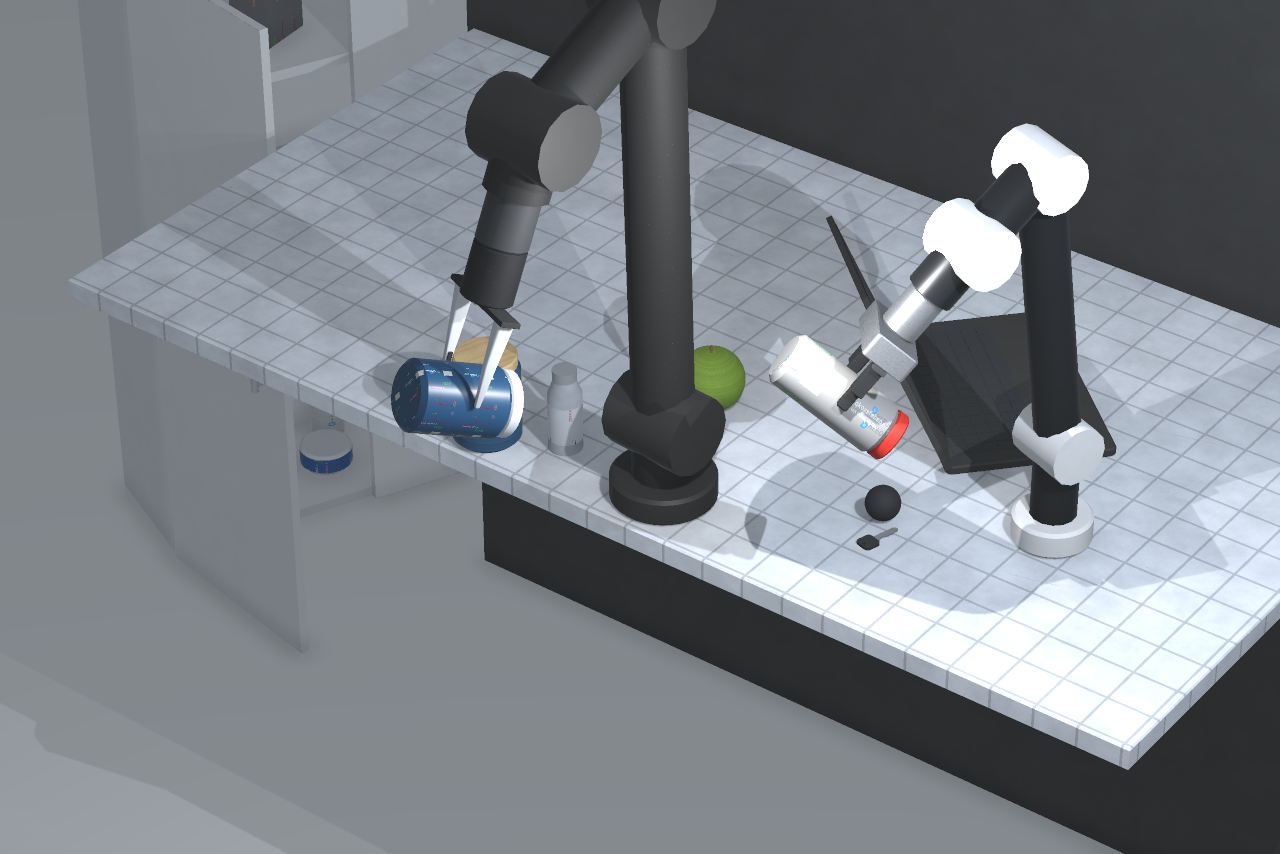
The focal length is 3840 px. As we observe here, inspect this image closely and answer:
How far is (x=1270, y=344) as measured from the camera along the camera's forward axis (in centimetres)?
478.2

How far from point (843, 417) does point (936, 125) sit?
977 millimetres

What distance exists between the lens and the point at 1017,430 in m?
4.38

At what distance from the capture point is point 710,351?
4634 millimetres

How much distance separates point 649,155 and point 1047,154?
437 millimetres

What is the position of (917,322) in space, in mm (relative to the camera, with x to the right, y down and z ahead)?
(296, -111, 4090)

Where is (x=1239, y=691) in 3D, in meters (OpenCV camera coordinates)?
(0.804, 0.355, 5.145)

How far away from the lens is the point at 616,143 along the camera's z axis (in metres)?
5.19

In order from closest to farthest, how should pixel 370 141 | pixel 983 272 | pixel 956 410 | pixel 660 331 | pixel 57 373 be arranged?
1. pixel 983 272
2. pixel 660 331
3. pixel 956 410
4. pixel 370 141
5. pixel 57 373

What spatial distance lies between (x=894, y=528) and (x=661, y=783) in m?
1.20

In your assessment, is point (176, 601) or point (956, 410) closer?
point (956, 410)

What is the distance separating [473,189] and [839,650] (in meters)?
0.96

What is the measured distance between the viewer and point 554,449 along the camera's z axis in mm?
4587

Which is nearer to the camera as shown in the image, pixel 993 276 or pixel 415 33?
pixel 993 276

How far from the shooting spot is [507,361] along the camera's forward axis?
4.54 metres

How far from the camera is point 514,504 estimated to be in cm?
589.3

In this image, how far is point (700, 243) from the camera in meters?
4.98
